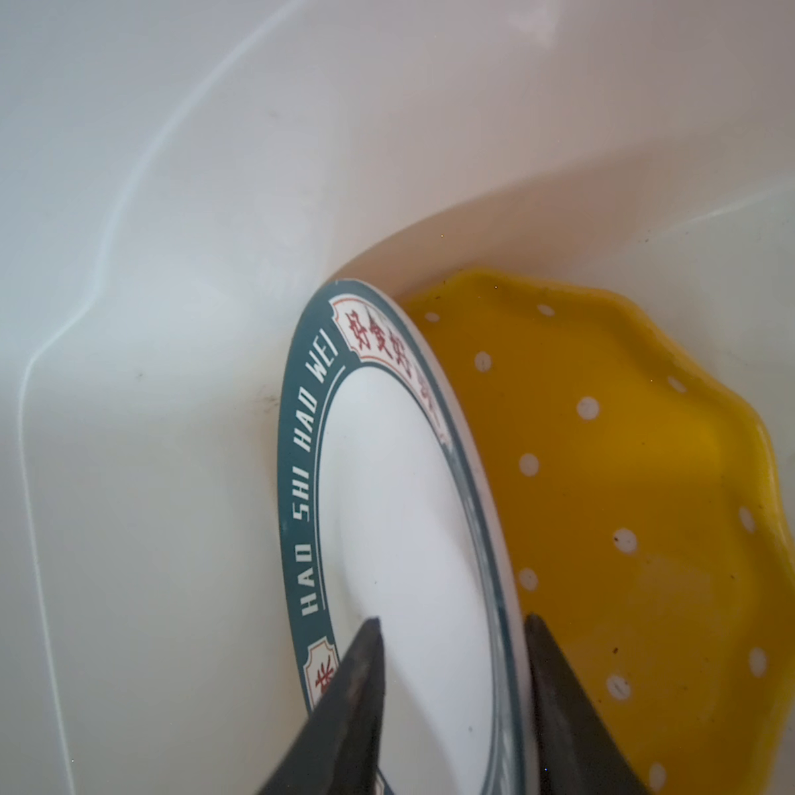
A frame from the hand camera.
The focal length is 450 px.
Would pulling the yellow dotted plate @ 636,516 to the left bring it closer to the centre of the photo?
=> Yes.
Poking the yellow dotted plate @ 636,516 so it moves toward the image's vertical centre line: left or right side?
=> Right.
